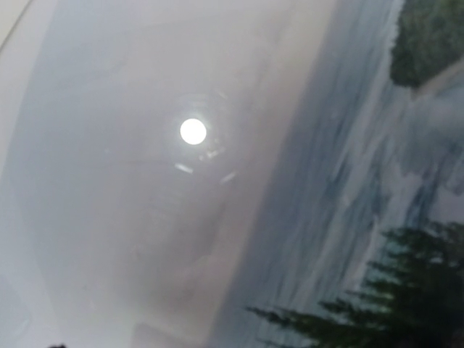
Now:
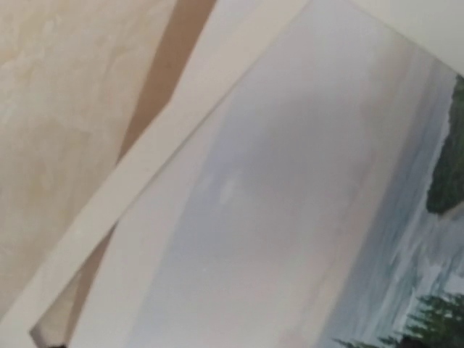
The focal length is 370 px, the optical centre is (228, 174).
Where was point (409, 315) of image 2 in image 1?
[370, 263]
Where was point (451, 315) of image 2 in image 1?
[441, 260]
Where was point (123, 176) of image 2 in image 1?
out of view
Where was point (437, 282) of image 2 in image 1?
[416, 205]
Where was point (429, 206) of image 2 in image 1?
[396, 75]
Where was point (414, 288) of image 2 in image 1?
[377, 218]
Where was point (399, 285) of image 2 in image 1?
[350, 212]
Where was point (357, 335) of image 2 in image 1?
[284, 299]
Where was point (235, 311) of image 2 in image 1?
[96, 268]
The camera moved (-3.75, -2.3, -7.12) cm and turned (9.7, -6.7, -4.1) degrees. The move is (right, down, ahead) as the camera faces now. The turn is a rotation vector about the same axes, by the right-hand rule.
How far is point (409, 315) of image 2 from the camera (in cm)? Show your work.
Same point in image 1: (370, 263)
Lens distortion: too large to triangulate
Depth ≈ 15.8 cm
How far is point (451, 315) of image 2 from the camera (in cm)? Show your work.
Same point in image 1: (441, 260)
Lens distortion: too large to triangulate
Depth ≈ 15.0 cm
